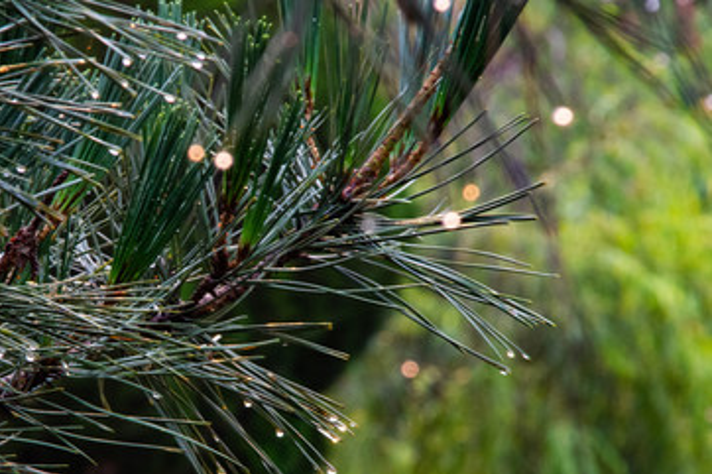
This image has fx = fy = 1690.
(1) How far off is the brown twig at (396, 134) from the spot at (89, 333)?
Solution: around 168 mm
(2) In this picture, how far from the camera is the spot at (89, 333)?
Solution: around 770 mm
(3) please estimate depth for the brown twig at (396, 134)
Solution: around 775 mm
